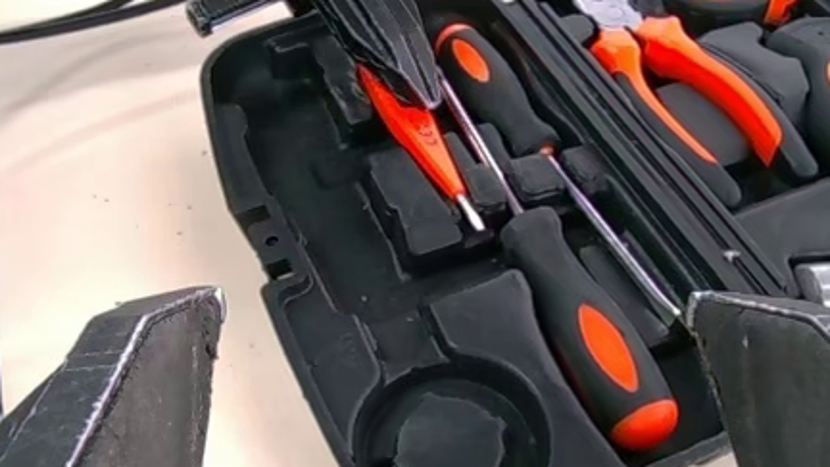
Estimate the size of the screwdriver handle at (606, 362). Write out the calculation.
Physical size ≈ 9.0 cm
Edges: (519, 216), (657, 447)
Size in the image = √((657 − 519)² + (447 − 216)²) = 269 px
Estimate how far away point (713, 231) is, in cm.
26.3
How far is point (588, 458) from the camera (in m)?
0.218
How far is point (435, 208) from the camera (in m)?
0.278
